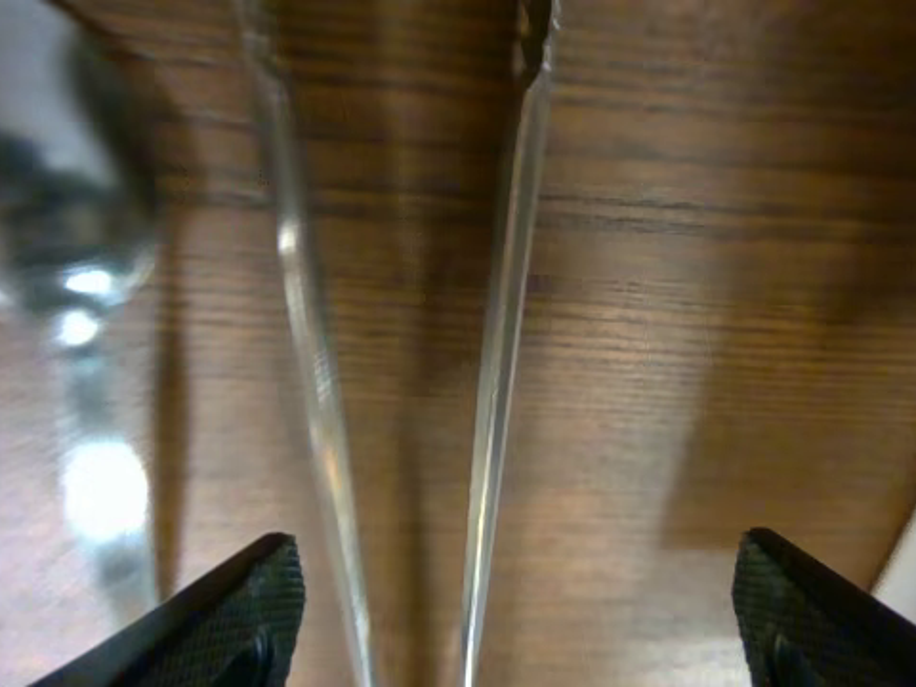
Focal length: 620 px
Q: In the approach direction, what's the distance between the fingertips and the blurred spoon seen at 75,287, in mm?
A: 24 mm
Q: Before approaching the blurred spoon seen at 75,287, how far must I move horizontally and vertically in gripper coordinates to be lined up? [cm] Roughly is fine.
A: 7 cm to the left; 4 cm up
